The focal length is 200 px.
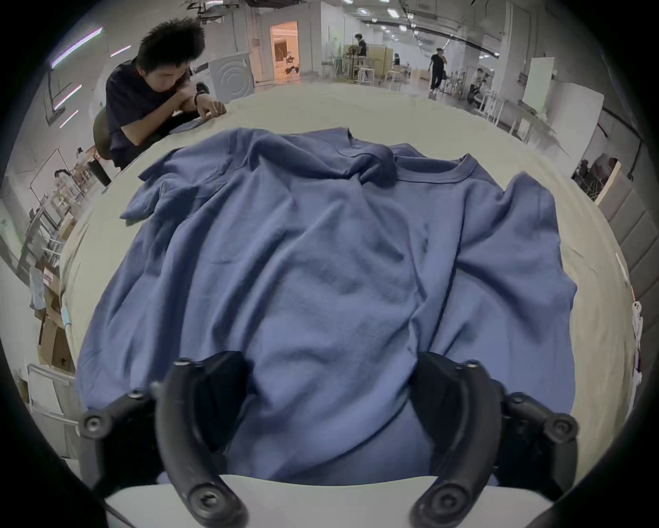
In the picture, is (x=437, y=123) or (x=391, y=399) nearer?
(x=391, y=399)

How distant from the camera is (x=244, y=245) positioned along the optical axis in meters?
0.168

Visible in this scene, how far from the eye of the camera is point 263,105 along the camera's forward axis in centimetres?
39.6

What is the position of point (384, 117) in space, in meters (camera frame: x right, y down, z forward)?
(0.108, -0.294, 0.309)

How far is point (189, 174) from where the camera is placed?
210 millimetres

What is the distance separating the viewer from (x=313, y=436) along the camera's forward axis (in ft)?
0.310

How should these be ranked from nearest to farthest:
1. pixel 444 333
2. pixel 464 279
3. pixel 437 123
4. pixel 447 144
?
1. pixel 444 333
2. pixel 464 279
3. pixel 447 144
4. pixel 437 123

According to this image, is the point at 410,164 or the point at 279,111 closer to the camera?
the point at 410,164

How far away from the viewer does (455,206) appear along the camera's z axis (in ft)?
0.595

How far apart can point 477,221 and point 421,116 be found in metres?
0.355

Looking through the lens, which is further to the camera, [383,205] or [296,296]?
[383,205]

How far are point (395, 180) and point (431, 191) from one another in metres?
0.048

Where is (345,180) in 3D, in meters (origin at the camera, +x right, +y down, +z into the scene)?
(0.017, -0.092, 0.202)

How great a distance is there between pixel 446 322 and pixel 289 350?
12.1cm

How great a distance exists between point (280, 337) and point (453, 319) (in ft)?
0.441

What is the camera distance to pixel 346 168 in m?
0.208

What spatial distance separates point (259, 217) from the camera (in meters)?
0.183

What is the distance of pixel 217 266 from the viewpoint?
6.30 inches

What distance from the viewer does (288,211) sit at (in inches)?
7.15

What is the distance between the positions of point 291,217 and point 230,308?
0.319ft

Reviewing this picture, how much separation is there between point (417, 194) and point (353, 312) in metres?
0.162

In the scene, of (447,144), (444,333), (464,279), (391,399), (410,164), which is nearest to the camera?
(391,399)

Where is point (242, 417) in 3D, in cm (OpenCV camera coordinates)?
(-6.1, 10.6, 10.1)
